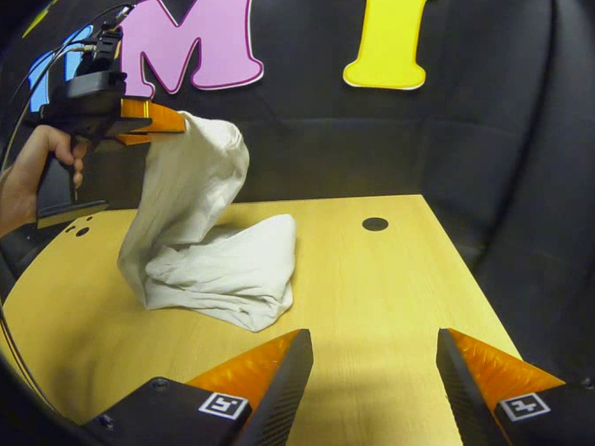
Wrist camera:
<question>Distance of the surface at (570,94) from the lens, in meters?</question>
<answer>Around 0.282m.</answer>
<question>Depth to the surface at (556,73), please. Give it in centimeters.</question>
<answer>Its depth is about 29.1cm.</answer>
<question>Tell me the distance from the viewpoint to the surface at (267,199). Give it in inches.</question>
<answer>Roughly 27.6in.</answer>
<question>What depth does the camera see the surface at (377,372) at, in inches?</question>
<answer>11.0in.</answer>
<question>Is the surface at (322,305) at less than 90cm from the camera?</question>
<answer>yes</answer>
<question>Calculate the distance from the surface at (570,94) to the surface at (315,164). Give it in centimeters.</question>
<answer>About 57.5cm apart.</answer>
